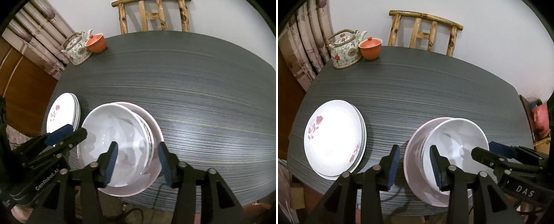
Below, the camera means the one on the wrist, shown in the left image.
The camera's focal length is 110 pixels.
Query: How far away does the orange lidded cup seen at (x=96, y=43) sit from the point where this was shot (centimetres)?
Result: Roughly 30.6 centimetres.
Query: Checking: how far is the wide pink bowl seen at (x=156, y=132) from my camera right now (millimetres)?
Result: Approximately 134 millimetres.
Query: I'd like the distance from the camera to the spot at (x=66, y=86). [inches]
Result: 14.4 inches or so.
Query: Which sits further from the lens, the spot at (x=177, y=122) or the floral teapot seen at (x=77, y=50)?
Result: The floral teapot seen at (x=77, y=50) is more distant.
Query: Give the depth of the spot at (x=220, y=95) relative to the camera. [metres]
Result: 0.197 metres from the camera.
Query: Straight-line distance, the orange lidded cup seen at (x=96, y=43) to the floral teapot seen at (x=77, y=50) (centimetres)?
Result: About 9.5 centimetres.
